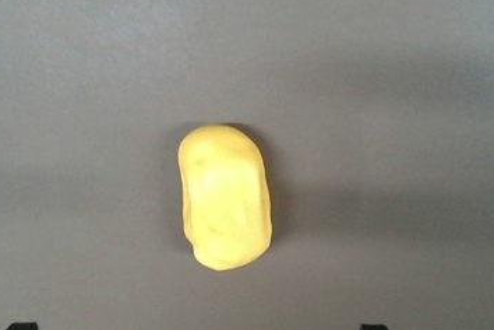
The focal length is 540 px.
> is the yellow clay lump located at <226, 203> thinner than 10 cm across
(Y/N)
Y
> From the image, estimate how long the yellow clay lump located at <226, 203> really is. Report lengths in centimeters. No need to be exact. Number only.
9
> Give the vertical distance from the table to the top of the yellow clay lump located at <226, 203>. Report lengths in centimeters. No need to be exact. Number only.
6
